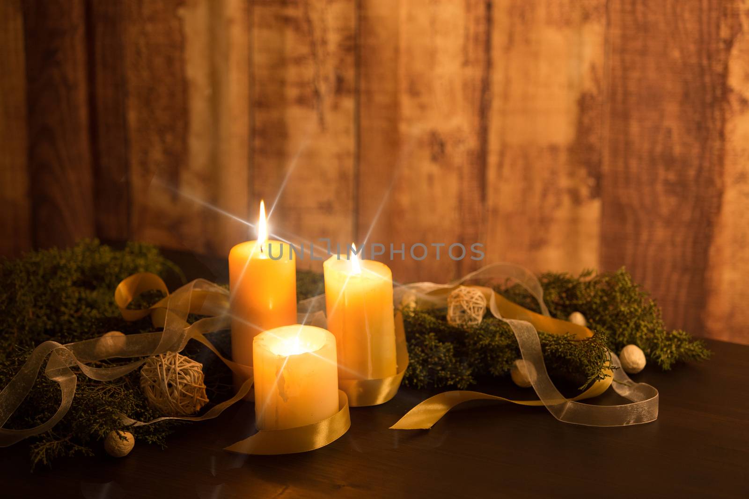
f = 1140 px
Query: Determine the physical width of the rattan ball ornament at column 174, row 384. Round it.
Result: 2 inches
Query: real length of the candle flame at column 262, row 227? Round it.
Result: 2 inches
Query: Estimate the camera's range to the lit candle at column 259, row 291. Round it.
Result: 42 inches
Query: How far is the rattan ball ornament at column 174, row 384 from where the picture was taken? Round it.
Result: 40 inches
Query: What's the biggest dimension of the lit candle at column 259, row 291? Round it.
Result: 7 inches
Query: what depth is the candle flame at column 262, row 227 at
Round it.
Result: 43 inches
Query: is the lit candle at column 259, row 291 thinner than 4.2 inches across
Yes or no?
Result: yes
